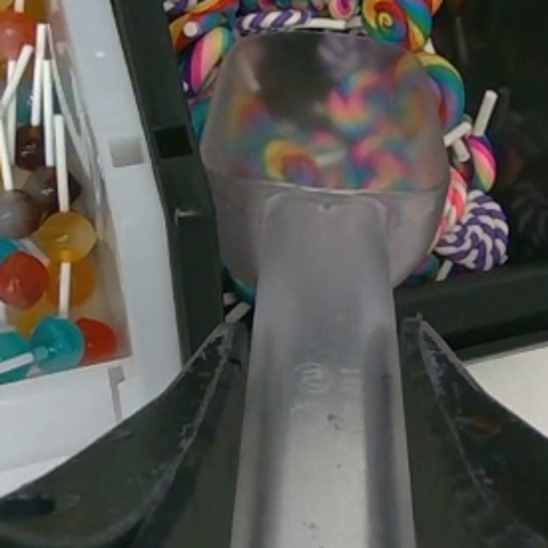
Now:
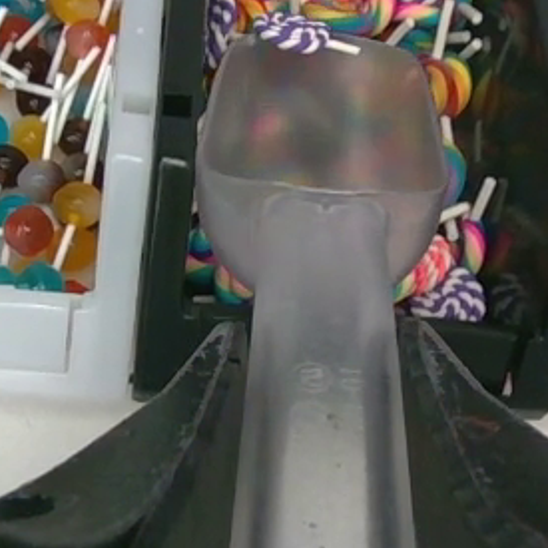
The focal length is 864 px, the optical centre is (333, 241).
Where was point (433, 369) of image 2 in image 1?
on the gripper
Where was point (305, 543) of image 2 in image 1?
moved
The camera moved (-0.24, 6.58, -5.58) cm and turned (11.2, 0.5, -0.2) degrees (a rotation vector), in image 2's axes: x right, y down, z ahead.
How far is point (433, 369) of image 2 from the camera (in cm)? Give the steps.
In image 1: it moves with the camera, so can't triangulate
Depth by eye ≈ 11.8 cm
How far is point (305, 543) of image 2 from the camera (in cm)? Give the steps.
In image 1: it moved, so can't triangulate
Depth by eye ≈ 10.6 cm
